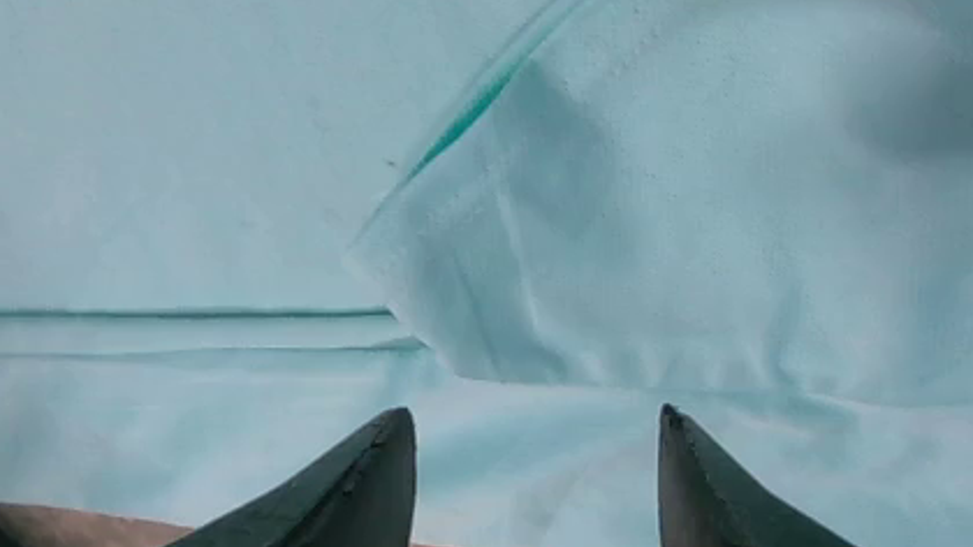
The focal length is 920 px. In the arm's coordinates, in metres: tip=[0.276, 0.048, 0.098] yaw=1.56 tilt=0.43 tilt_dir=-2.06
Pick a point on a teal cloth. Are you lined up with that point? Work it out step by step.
Teal cloth: at (828, 112)
Spot straight below the gripper: (690, 176)
Offset right in the image ≈ 0.028 m
Offset up in the image ≈ 0.020 m
Image right, in the arm's axes = (cos(yaw), sin(yaw)) = (cos(1.56), sin(1.56)) = (0.011, 1.000)
Image up, in the arm's axes = (-sin(yaw), cos(yaw)) = (-1.000, 0.011)
Move = offset right * image right + offset up * image up = 0.028 * (0.011, 1.000) + 0.020 * (-1.000, 0.011) = (-0.020, 0.028) m
Goal = tip + move = (0.276, 0.048) + (-0.020, 0.028) = (0.256, 0.076) m
Length of the move = sqrt((-0.020)^2 + 0.028^2) = 0.034 m
Lined up (within 0.02 m)? 0.034 >= 0.02, so no
